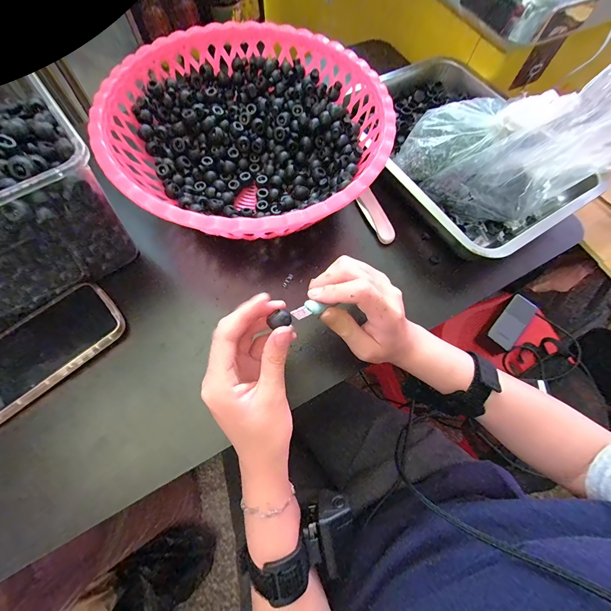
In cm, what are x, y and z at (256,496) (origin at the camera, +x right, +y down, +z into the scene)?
(-3.8, 14.7, 22.6)

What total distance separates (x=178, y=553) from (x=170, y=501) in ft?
0.488

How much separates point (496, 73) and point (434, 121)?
19.5cm

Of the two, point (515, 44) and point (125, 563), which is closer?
point (515, 44)

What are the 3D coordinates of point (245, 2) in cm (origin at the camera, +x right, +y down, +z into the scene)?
(-30.1, -152.2, 147.1)

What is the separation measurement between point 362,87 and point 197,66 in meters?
0.214

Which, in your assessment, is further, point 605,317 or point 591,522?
point 605,317

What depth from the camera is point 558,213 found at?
34.0cm

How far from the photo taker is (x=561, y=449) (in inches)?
11.21

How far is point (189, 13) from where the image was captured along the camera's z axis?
1.371 m

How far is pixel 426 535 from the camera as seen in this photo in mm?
318

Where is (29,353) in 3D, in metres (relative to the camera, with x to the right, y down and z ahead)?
(-0.338, 0.059, 0.360)

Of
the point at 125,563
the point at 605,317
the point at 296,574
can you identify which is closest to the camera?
the point at 296,574

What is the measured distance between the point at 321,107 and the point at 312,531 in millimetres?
454

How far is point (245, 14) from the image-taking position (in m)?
1.499

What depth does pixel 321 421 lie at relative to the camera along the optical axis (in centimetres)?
47.7

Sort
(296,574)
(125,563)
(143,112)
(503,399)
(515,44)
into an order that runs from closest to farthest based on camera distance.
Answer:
1. (296,574)
2. (503,399)
3. (143,112)
4. (515,44)
5. (125,563)

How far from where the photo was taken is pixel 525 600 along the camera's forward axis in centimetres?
18.8

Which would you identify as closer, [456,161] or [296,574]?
[296,574]

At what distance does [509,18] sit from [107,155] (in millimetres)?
508

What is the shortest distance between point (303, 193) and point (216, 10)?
1674 mm

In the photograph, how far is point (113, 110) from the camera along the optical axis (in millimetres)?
313

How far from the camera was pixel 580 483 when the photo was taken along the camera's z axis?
11.28 inches
